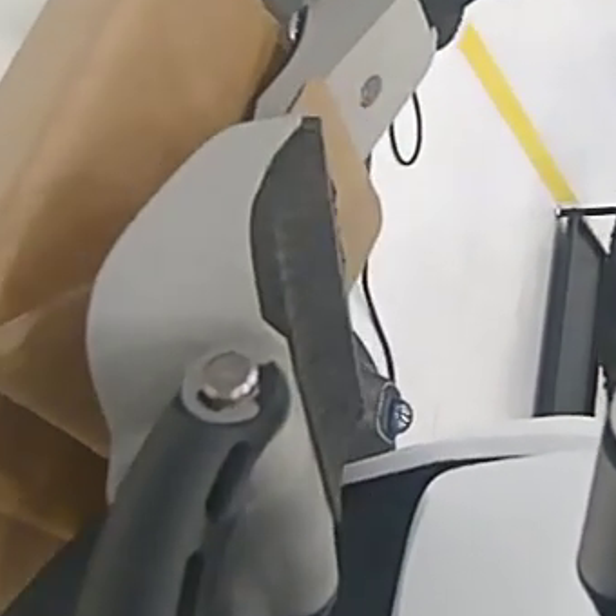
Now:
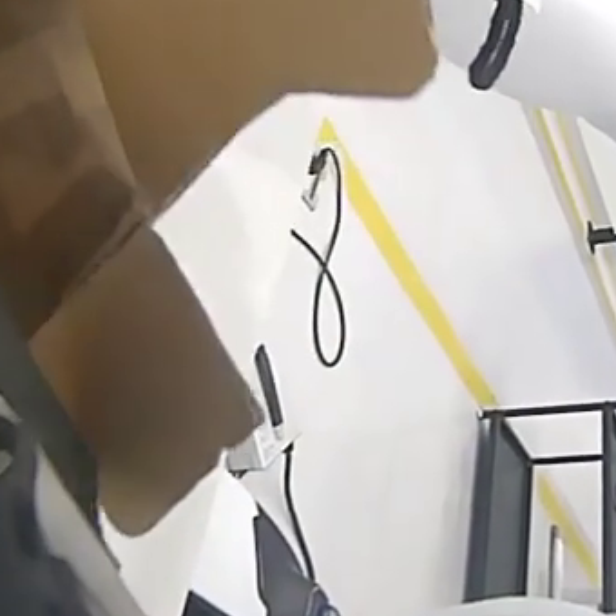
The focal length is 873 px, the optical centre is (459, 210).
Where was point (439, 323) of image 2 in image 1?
[518, 122]
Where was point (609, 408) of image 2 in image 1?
out of view
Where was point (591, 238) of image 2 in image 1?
out of view
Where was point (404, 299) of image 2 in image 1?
[482, 98]
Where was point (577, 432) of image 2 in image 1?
out of view
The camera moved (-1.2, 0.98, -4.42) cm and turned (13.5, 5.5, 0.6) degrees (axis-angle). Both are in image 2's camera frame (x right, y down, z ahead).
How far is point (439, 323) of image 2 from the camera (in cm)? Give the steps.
Same point in image 1: (518, 122)
Lens distortion: small
Without the rotation = (518, 122) rotated by (-13.5, -5.5, -0.6) degrees = (434, 329)
Disparity in y = 329 - 323 = 6 px, too small to triangulate
Estimated depth ~ 243.9 cm
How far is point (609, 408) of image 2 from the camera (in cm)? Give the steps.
Same point in image 1: out of view, so can't triangulate
Estimated depth ~ 254.4 cm
